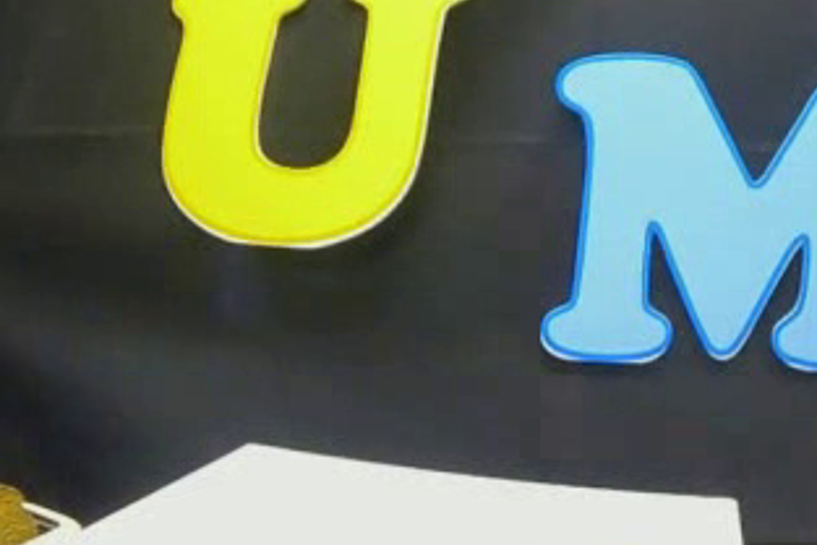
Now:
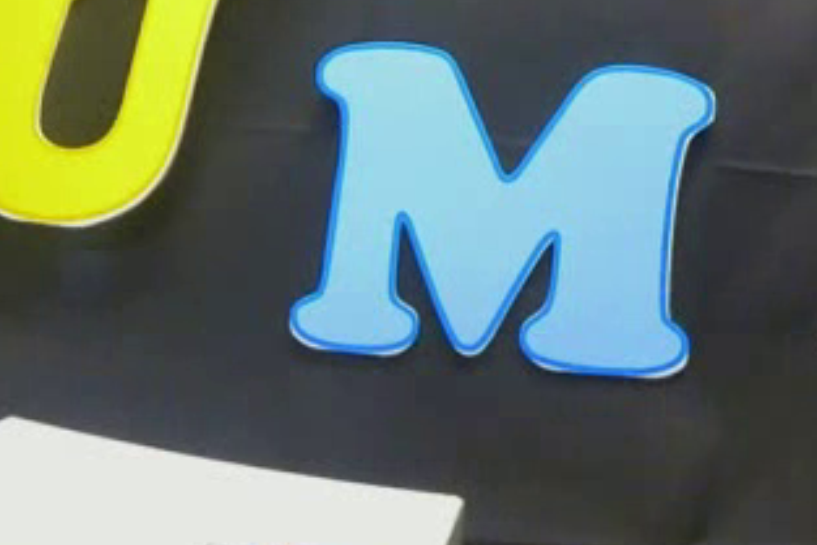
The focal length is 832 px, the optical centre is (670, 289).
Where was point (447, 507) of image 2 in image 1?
[726, 510]
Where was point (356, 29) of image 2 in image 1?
[589, 41]
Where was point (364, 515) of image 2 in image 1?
[653, 523]
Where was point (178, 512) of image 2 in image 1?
[469, 530]
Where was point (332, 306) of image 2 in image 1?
[584, 316]
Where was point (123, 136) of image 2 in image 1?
[356, 155]
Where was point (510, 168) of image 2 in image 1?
[757, 173]
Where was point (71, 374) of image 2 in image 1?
[306, 397]
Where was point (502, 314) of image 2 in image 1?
[755, 318]
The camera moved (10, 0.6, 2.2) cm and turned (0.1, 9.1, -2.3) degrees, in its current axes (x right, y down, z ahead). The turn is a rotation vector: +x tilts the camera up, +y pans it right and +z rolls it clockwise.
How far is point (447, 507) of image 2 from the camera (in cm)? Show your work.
In image 1: (726, 510)
Lens distortion: too large to triangulate
Estimated depth ≈ 56.4 cm
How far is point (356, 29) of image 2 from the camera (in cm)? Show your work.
In image 1: (589, 41)
Lens distortion: too large to triangulate
Estimated depth ≈ 63.2 cm
